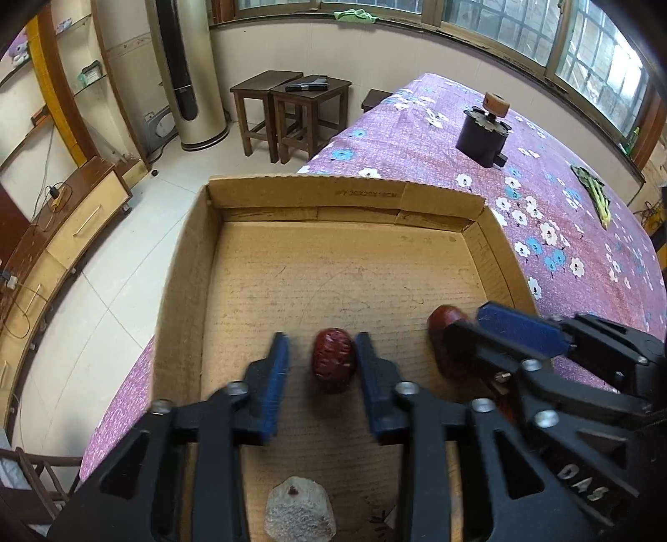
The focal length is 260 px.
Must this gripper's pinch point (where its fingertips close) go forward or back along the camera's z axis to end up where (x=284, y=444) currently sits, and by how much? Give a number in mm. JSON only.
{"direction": "back", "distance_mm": 26}

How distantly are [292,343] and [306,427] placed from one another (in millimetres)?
45

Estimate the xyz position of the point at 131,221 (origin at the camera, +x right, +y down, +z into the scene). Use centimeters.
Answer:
(-112.0, -31.1, 119.3)

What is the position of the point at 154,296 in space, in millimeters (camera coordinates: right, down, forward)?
(-746, 100, 977)

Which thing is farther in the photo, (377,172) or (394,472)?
(377,172)

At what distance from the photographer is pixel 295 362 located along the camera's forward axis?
12.7 cm

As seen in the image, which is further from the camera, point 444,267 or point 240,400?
point 444,267

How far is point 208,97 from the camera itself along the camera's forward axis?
127.2cm

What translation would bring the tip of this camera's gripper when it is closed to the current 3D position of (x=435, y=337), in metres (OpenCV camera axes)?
(0.065, 0.001, 0.003)

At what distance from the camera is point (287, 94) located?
0.980 meters

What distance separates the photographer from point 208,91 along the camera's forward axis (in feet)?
4.086

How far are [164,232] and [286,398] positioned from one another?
4.388ft

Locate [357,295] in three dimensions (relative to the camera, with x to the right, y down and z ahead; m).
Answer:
(0.021, 0.013, 0.151)

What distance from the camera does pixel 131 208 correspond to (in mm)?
1245

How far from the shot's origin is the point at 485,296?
164 millimetres

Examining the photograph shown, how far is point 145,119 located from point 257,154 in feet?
3.055

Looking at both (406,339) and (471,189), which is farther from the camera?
(471,189)

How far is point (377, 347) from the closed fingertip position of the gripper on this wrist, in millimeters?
33

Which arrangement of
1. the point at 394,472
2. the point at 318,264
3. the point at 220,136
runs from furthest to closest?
the point at 220,136 → the point at 318,264 → the point at 394,472

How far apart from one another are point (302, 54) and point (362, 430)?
1619mm

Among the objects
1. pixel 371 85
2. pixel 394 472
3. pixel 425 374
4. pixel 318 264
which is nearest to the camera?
pixel 394 472

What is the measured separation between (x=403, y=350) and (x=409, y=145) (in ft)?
0.722

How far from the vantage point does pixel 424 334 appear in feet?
0.467

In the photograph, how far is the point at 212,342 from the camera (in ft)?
0.418

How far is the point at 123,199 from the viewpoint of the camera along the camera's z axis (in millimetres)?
1116

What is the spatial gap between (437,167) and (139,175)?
188.1 cm

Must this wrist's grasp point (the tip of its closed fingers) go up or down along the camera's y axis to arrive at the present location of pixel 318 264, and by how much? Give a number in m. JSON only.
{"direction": "up", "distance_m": 0.041}
